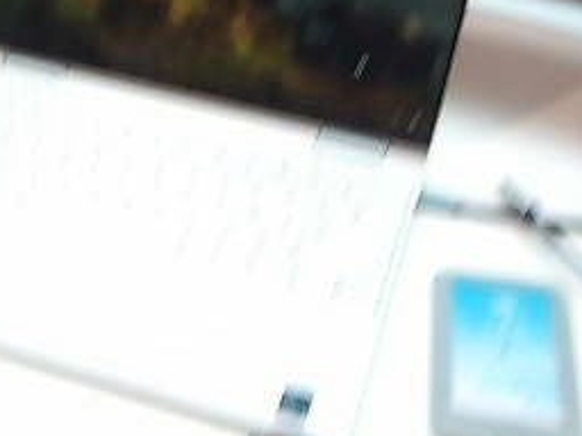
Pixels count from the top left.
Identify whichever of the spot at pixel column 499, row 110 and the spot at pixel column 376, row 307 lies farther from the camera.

The spot at pixel column 499, row 110 is the more distant one.

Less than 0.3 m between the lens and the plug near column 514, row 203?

No.

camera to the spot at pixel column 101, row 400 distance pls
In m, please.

Depth: 0.48 m.

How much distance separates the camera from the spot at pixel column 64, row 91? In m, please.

Looks like 0.63 m.

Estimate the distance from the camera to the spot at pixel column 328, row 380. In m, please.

Around 0.50 m.

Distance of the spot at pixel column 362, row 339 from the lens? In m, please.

0.52 m, roughly.

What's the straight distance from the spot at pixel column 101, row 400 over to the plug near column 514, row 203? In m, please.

It comes to 0.26 m.

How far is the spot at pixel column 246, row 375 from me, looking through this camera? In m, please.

0.49 m from the camera.

